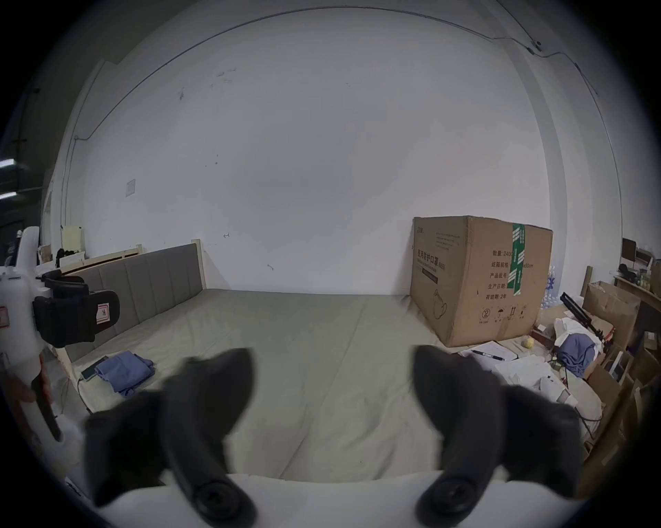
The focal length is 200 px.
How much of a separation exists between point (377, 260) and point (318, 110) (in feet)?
3.512

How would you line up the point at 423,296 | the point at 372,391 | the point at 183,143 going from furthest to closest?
1. the point at 183,143
2. the point at 423,296
3. the point at 372,391

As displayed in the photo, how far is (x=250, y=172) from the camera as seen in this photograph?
115.3cm

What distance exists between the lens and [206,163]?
115.7 centimetres

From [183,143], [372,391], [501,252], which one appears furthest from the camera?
[183,143]

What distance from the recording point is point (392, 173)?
108.1cm

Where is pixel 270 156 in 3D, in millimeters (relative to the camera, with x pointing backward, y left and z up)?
(-1122, 390, 703)

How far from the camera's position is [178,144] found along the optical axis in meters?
1.129

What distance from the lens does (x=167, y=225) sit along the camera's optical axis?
50.61 inches

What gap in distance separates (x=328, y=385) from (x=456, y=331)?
1.660 feet

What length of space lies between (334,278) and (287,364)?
28.80 inches

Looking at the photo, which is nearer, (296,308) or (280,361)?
(280,361)

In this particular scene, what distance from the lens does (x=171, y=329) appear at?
27.39 inches

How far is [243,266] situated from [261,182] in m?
0.587

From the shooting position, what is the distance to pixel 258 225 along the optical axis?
1.225 meters

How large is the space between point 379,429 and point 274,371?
35.5 centimetres

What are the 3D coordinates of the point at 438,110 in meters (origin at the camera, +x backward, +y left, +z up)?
(-0.926, -0.737, 1.049)

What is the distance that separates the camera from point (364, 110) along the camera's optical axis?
1002 millimetres

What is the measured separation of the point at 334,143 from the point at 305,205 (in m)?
0.437

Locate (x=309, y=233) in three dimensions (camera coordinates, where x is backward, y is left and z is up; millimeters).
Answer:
(-1208, 130, 192)

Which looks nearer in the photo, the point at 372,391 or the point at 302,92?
the point at 372,391

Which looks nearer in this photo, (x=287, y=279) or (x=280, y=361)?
(x=280, y=361)

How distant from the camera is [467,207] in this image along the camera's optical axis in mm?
1051
